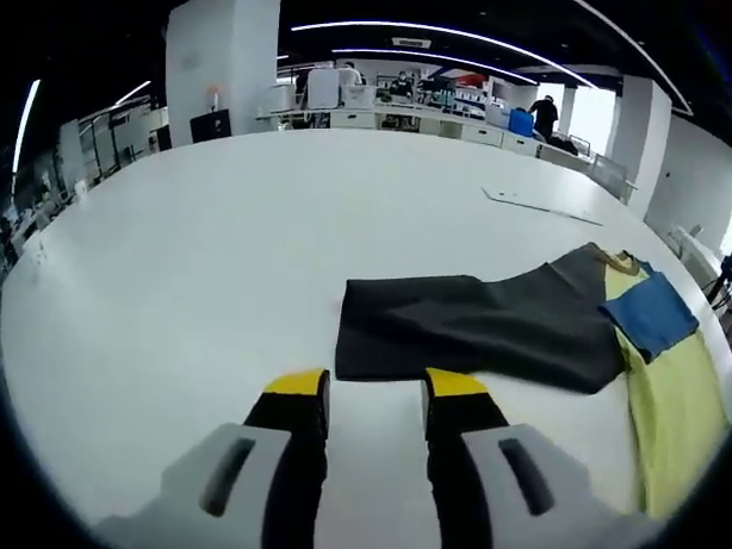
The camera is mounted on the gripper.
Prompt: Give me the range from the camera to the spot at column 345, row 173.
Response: 16.3 in.

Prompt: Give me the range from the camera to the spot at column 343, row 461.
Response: 4.0 in.

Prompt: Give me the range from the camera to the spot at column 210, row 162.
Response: 21.4 in.

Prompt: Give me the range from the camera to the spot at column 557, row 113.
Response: 112.6 in.

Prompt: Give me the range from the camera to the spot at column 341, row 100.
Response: 73.7 in.

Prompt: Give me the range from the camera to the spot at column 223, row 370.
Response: 5.3 in.

